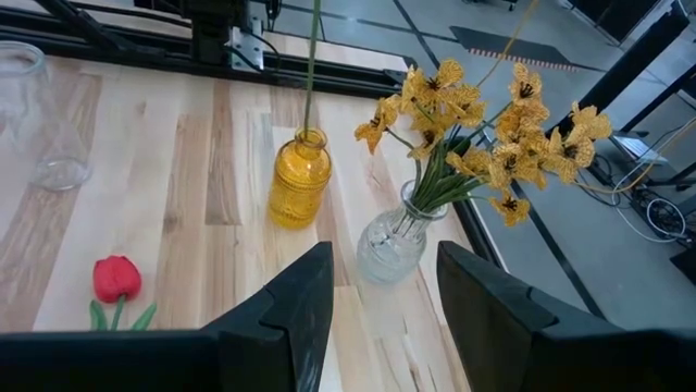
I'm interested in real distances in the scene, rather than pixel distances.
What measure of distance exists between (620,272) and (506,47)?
2.519 m

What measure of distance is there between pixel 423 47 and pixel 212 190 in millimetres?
3068

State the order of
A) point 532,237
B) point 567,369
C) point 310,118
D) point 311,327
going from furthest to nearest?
point 532,237
point 310,118
point 311,327
point 567,369

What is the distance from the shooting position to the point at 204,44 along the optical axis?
1.793 ft

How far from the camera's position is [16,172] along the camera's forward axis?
38.4 cm

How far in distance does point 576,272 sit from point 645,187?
1280 millimetres

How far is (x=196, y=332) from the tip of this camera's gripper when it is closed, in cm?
7.8

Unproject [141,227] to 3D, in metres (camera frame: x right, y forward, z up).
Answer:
(-0.233, 0.385, -0.032)

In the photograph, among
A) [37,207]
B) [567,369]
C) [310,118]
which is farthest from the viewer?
[310,118]

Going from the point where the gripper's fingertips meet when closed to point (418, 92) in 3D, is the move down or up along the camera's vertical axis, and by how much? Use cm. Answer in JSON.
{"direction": "up", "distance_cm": 8.8}

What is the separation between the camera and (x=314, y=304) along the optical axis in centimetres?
7.8

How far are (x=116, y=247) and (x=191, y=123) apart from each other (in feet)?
0.705

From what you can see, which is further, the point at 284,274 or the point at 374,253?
the point at 374,253

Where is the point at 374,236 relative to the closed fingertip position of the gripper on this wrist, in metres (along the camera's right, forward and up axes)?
(0.014, 0.281, -0.024)

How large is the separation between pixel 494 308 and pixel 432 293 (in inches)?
15.27

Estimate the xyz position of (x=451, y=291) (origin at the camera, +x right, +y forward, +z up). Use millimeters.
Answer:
(27, 94, -25)

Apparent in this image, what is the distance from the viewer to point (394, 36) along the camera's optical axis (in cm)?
306.9

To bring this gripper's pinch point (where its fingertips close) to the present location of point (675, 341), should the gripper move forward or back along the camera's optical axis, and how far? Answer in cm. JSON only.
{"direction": "back", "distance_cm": 7.3}

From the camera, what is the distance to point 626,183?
2.594 meters

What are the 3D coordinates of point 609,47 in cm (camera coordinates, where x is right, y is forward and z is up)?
(361.7, 489.5, 212.4)

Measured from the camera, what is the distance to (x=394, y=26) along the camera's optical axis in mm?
3220

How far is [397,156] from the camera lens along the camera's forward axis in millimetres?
597

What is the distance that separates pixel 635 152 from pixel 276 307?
11.285 feet

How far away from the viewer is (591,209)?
2.317m

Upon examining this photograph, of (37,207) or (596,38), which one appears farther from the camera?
(596,38)

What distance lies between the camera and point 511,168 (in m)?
0.204

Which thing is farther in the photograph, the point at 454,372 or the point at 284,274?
the point at 454,372
